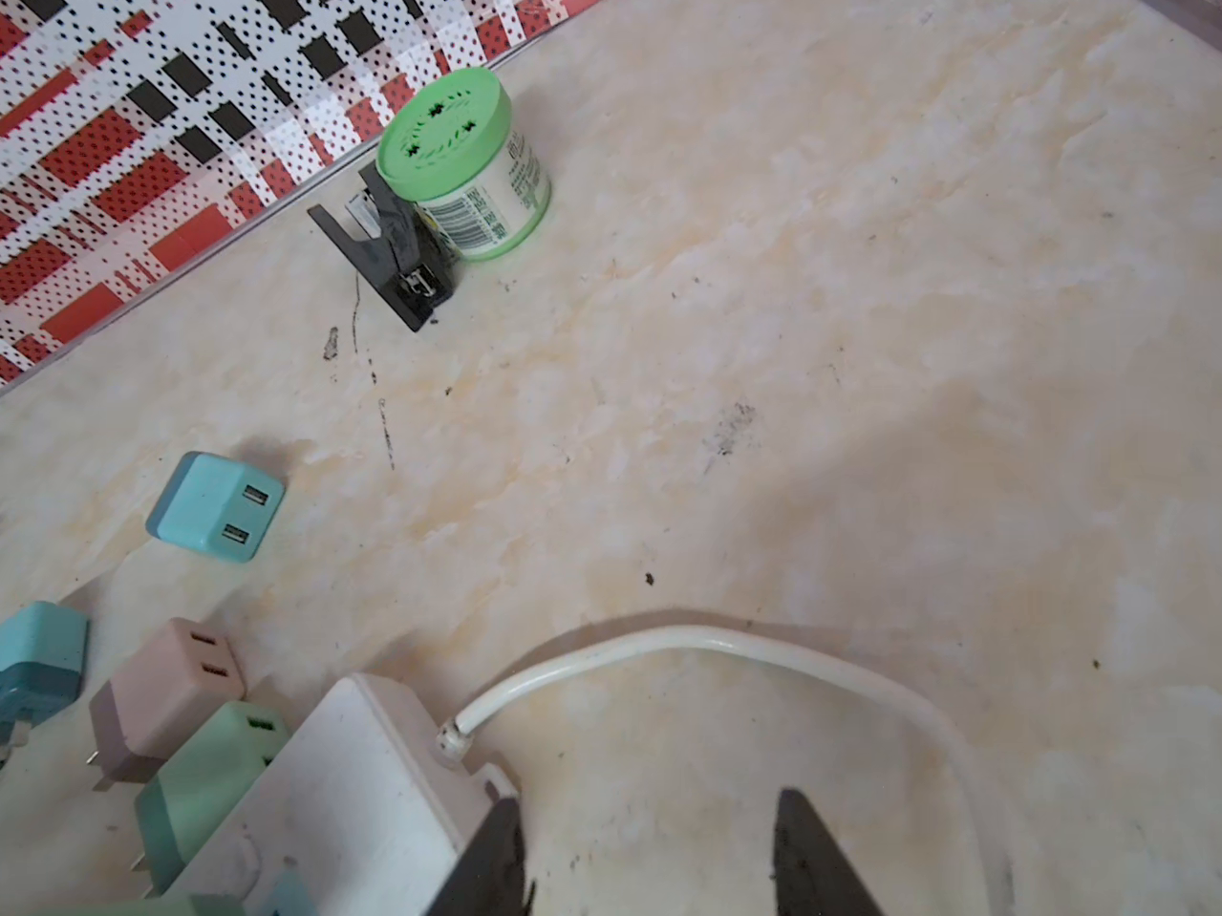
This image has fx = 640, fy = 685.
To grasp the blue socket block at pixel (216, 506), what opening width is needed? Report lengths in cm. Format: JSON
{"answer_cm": 4.9}
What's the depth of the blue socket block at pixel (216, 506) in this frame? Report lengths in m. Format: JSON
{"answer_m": 0.280}
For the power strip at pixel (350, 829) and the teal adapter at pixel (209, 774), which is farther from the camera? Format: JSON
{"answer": "teal adapter"}
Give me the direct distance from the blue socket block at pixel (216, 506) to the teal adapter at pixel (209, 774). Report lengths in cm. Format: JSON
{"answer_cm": 11.0}
